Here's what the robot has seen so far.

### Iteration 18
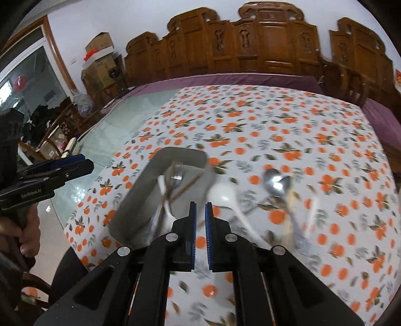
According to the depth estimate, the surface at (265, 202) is 24.2cm from the camera.
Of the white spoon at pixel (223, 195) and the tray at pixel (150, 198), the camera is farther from the tray.
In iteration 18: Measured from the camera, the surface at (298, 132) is 32.3cm away.

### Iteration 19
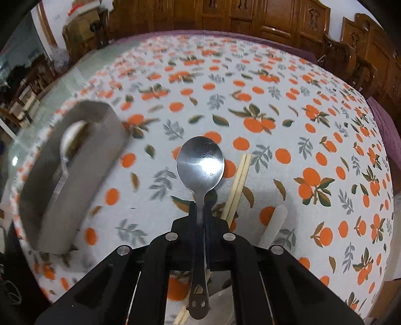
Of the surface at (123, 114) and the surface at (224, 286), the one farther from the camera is the surface at (123, 114).
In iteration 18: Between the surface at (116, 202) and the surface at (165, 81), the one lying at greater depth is the surface at (165, 81).
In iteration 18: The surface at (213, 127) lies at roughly 41.4cm from the camera.
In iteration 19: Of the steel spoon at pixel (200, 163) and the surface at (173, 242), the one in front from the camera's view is the surface at (173, 242).
